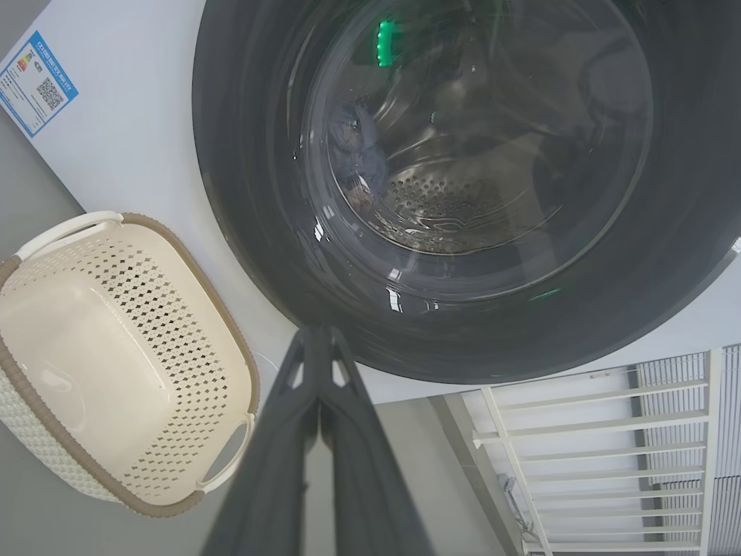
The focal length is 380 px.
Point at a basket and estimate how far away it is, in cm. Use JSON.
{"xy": [107, 361], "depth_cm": 48.2}
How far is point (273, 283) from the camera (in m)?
0.411
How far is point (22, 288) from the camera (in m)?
0.413
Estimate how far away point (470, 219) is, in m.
0.383
